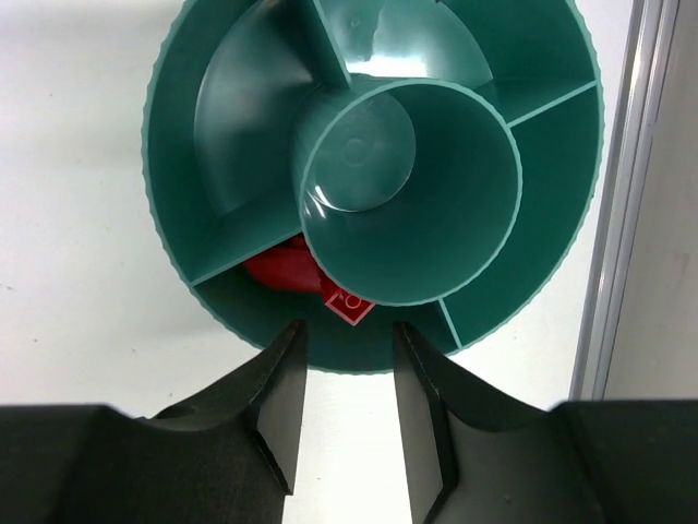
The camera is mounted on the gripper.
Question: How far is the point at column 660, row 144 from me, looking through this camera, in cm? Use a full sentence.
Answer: From the lens, the point at column 660, row 144 is about 30.1 centimeters away.

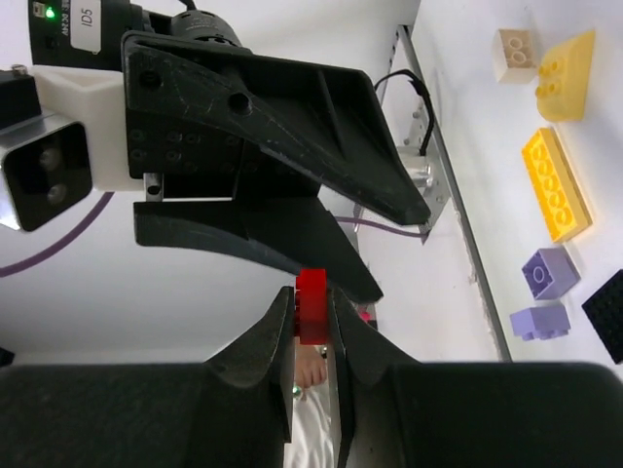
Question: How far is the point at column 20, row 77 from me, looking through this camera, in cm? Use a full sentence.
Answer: From the lens, the point at column 20, row 77 is about 14.8 centimeters away.

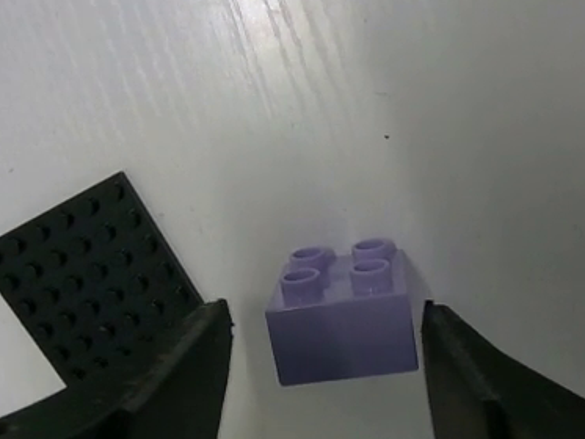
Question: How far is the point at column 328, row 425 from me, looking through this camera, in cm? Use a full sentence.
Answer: From the lens, the point at column 328, row 425 is about 17.4 centimeters away.

